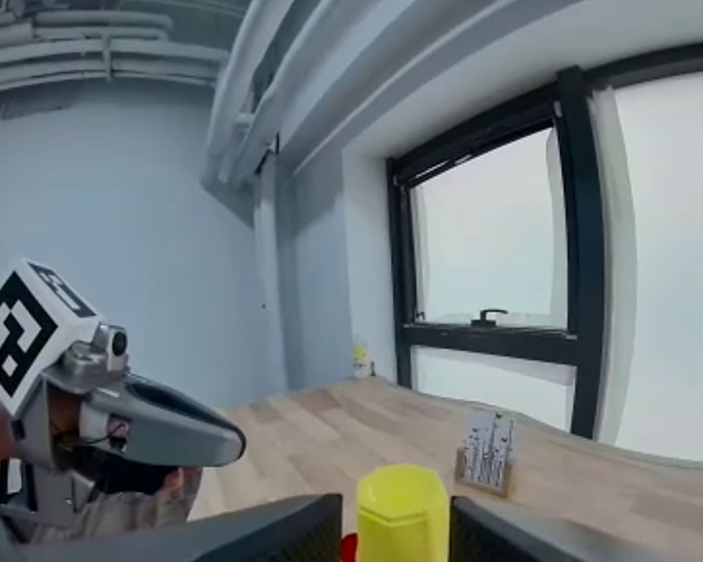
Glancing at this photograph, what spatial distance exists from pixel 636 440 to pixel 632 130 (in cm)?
96.5

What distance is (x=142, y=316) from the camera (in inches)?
67.66

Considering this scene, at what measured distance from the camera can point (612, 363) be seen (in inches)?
25.64

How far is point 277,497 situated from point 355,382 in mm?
746

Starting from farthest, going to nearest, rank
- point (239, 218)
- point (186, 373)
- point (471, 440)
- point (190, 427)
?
point (239, 218) > point (186, 373) > point (471, 440) > point (190, 427)

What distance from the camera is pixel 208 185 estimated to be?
2.036 m

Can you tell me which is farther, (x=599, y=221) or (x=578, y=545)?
(x=599, y=221)

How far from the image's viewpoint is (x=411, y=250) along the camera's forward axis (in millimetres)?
1448

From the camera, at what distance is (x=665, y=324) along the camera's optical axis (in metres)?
0.539

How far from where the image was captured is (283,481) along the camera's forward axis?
47.6cm

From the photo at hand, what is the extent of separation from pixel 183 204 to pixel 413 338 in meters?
1.754

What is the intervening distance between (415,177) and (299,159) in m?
0.865

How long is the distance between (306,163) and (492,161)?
1114 millimetres

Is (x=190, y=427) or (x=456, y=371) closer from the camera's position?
(x=190, y=427)

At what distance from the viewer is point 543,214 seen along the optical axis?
0.899 metres

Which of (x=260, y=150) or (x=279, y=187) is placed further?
(x=279, y=187)

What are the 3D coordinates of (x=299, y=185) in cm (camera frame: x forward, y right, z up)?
(191.8, -33.9, 61.9)

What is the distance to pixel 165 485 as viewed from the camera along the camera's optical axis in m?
0.164

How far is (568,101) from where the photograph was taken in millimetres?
715

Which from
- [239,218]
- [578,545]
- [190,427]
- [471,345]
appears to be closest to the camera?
[578,545]

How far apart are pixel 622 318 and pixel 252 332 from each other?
2.087 m

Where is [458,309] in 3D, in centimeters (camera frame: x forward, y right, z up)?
(125.4, 47.7, -11.5)

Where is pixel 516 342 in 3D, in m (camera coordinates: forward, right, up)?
(0.920, 0.585, -0.199)
